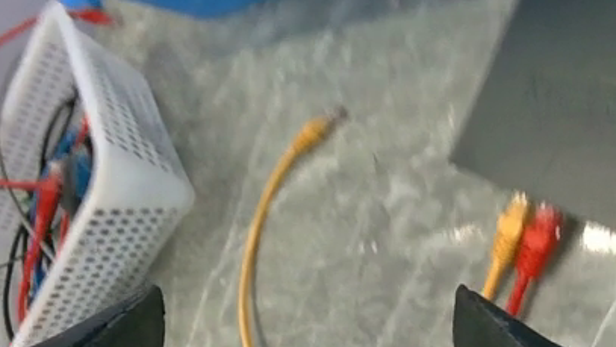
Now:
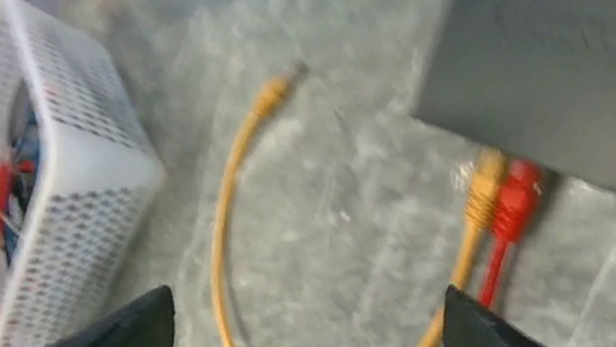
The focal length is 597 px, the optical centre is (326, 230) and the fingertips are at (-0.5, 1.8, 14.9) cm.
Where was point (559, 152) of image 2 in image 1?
[579, 201]
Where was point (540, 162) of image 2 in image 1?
[563, 209]
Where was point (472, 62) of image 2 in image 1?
[507, 120]
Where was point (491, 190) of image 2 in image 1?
[516, 230]
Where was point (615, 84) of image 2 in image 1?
out of view
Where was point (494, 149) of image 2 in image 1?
[520, 195]
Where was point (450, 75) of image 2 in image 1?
[483, 129]
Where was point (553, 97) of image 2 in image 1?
[577, 155]
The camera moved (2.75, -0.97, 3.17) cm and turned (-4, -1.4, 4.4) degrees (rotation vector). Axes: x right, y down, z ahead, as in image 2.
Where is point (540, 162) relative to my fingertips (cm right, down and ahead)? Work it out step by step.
Match in image 1: (563, 209)
Lens distortion: small
With the camera's turn undone = (563, 209) rotated by (4, 1.4, -4.4) degrees = (578, 148)
Disparity in x = 578 - 540 = 38 px
Pixels from centre = 578 - 326 = 252 px
Depth = (focal length * move right - pixels from centre * move ahead) / disparity = (597 * 2.75 - 252 * 3.17) / 38 = (1641.75 - 798.84) / 38 = 842.91 / 38 = 22.2 cm
Right of the camera = (x - centre x) * depth / focal length = (540 - 326) * 22.2 / 597 = 8.0 cm
Down from the camera = (y - centre y) * depth / focal length = (162 - 230) * 22.2 / 597 = -2.5 cm
From the fingertips = (right, down, depth) - fingertips = (8.0, -2.5, 22.2) - (-0.5, 1.8, 14.9) = (8.5, -4.3, 7.3) cm
Between the fingers? no
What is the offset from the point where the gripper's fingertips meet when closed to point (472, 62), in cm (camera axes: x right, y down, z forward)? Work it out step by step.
Match in image 1: (507, 120)
Lens distortion: small
With the camera's turn undone = (507, 120) rotated by (4, 1.4, -4.4) degrees = (515, 61)
Disparity in x = 515 - 472 = 43 px
Pixels from centre = 515 - 326 = 189 px
Depth = (focal length * move right - pixels from centre * move ahead) / disparity = (597 * 2.75 - 189 * 3.17) / 43 = (1641.75 - 599.13) / 43 = 1042.62 / 43 = 24.2 cm
Right of the camera = (x - centre x) * depth / focal length = (472 - 326) * 24.2 / 597 = 5.9 cm
Down from the camera = (y - centre y) * depth / focal length = (62 - 230) * 24.2 / 597 = -6.8 cm
From the fingertips = (right, down, depth) - fingertips = (5.9, -6.8, 24.2) - (-0.5, 1.8, 14.9) = (6.4, -8.6, 9.3) cm
Between the fingers? no
